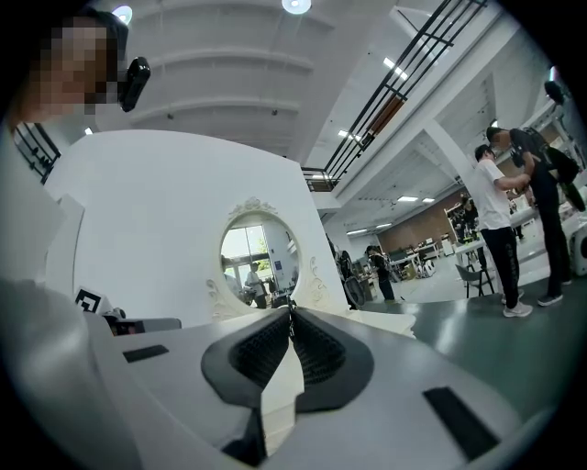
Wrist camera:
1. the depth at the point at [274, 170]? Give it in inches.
It's about 41 in away.
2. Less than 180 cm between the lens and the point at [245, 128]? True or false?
False.
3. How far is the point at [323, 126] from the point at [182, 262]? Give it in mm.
That's roughly 4566 mm.
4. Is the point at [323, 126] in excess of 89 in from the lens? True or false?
True.
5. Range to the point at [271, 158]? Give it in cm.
Close to 109 cm.
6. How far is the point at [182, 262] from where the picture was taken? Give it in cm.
Roughly 56 cm from the viewpoint.
